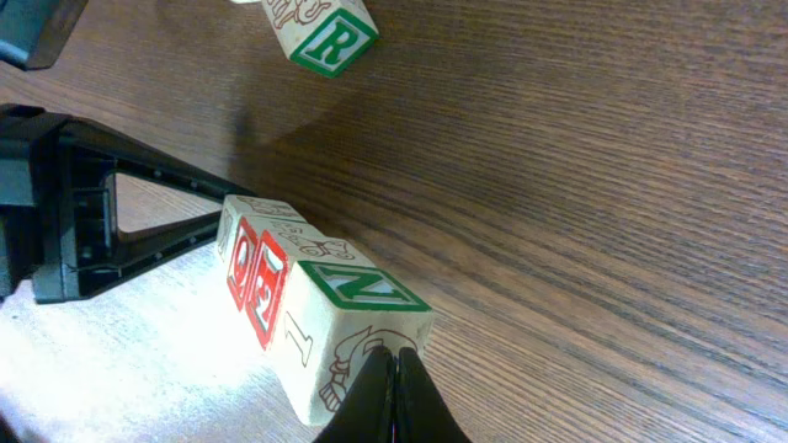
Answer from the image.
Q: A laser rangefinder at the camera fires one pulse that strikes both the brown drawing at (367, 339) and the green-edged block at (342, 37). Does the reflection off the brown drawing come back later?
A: no
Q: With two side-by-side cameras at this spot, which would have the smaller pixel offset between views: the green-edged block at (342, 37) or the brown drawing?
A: the green-edged block
